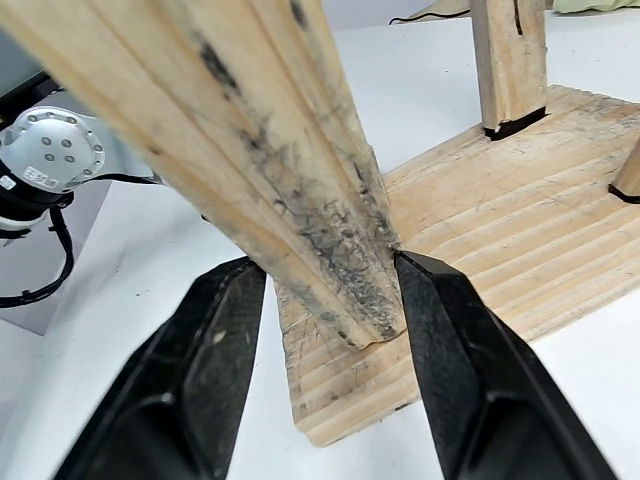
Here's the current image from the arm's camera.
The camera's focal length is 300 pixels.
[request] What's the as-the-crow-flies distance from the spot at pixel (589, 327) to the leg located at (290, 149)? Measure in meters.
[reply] 0.142 m
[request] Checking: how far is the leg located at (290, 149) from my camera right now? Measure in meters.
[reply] 0.071 m
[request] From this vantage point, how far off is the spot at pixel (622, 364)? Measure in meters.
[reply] 0.114 m
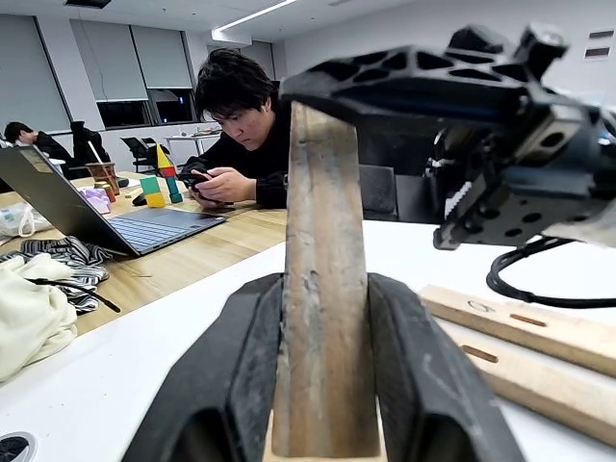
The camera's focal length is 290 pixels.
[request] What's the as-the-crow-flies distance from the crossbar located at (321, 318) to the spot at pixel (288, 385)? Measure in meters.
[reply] 0.020 m
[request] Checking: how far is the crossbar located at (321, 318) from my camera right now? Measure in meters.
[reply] 0.085 m
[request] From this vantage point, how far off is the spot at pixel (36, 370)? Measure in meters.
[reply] 0.302 m
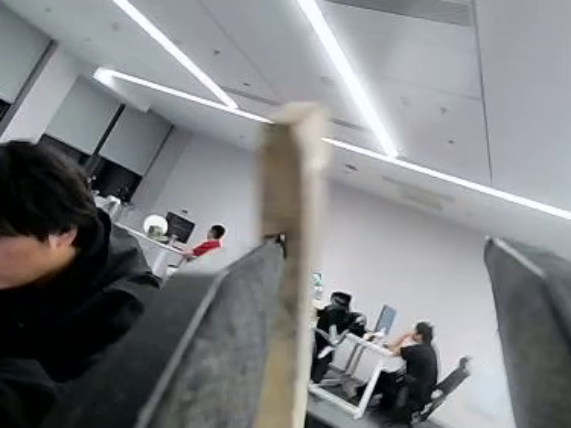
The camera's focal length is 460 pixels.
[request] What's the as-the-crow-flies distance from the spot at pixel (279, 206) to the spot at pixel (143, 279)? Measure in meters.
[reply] 0.928 m
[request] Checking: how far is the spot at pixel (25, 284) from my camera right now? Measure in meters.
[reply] 0.907 m
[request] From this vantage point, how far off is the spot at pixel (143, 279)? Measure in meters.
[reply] 0.987 m
